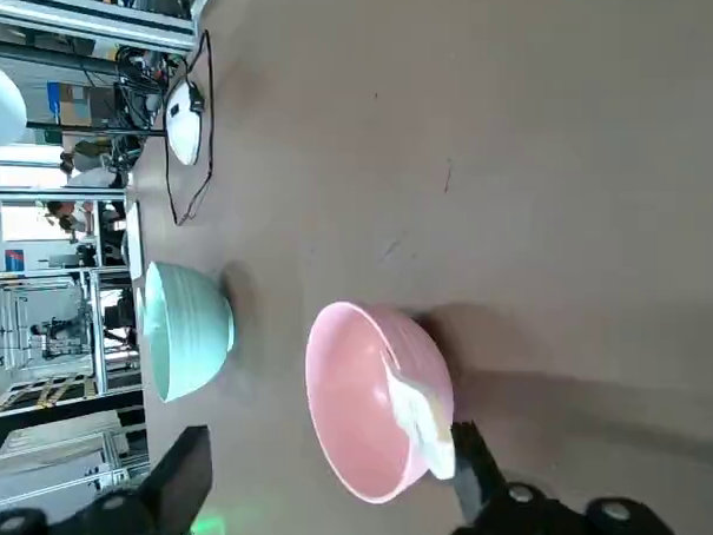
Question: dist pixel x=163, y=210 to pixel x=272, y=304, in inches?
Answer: 26.5 inches

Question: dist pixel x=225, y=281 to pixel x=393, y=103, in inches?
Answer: 17.8 inches

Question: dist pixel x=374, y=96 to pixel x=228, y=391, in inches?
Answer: 21.4 inches

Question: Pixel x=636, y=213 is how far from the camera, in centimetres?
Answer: 18.3 centimetres

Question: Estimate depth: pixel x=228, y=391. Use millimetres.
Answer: 716 millimetres

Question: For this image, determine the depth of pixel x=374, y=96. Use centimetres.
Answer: 33.2 centimetres

